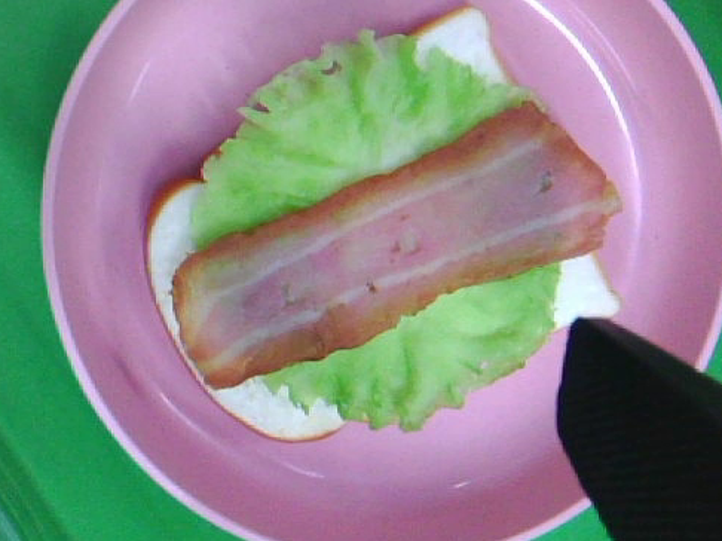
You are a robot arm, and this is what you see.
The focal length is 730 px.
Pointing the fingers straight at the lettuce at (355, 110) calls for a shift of 3 cm right and 1 cm up.
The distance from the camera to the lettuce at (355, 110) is 22 cm.
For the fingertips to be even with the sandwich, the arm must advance 10 cm.
